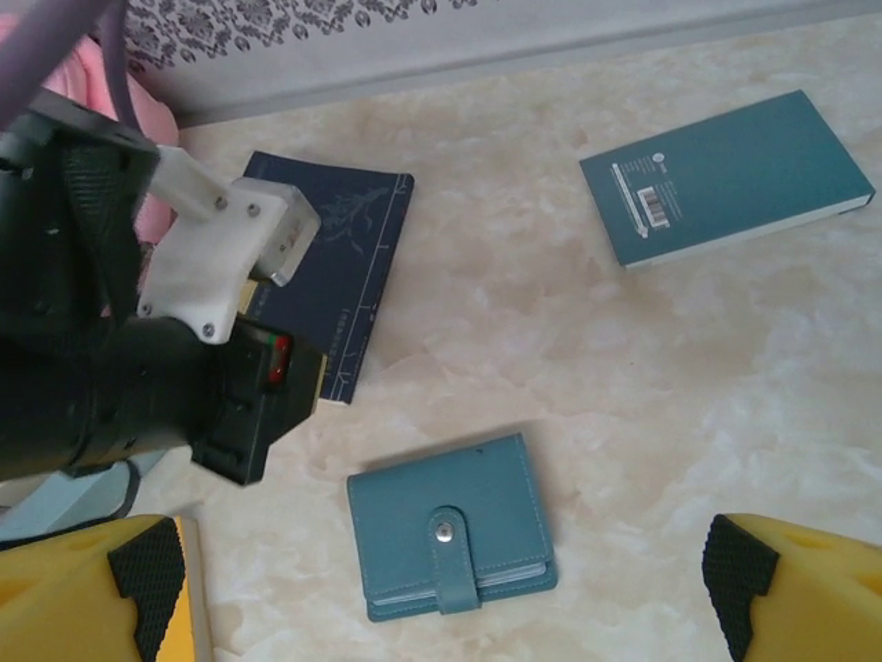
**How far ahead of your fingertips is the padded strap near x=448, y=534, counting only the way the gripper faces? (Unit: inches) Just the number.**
5.6

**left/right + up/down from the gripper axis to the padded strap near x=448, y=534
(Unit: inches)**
0.2 to the right and 5.7 down

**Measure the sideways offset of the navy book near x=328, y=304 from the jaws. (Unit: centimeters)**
7.7 to the left

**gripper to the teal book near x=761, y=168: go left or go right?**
right

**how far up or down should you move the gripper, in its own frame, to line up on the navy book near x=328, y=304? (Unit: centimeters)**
7.1 down

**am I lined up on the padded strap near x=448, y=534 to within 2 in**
no

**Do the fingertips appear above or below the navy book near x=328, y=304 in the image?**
below

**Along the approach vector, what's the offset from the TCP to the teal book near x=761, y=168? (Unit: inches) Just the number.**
11.0

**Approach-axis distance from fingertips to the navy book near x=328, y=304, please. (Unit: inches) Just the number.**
11.0

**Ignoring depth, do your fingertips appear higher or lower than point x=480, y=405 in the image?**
lower

